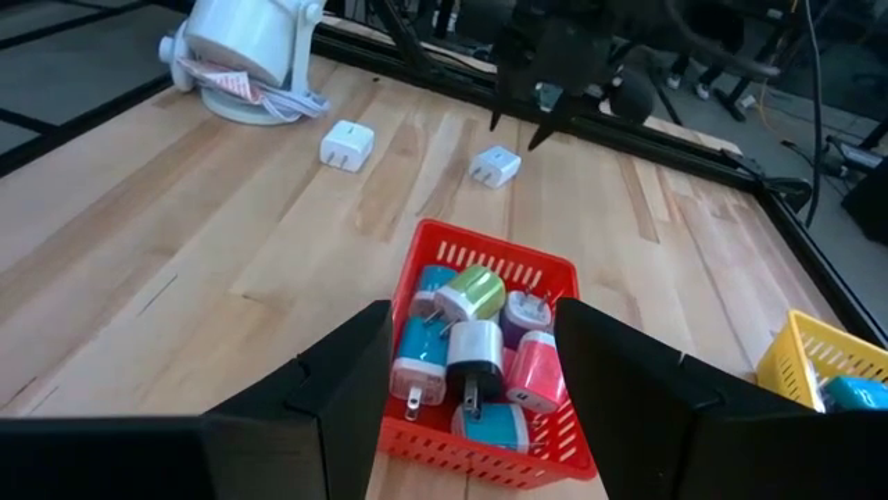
The width of the white plug at <347, 145> is 4 cm.
The nearer to the camera, of the white plug at <347, 145> and the red tray at <446, 245>, is the red tray.
The range from the camera to the pink-and-white power adapter at <534, 384> is 24 cm.
